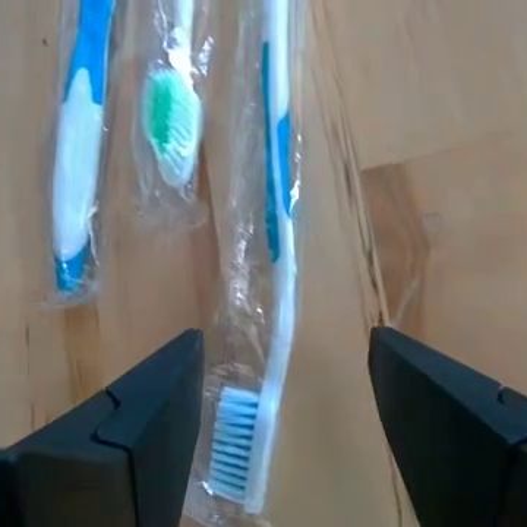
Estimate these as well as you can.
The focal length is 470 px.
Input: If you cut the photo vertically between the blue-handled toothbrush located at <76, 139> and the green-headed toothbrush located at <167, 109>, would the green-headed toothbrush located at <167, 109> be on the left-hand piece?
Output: No
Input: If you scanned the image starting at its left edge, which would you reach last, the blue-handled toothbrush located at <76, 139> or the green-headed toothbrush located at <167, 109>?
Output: The green-headed toothbrush
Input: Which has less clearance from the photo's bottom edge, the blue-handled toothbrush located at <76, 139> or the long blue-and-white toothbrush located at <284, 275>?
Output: The long blue-and-white toothbrush
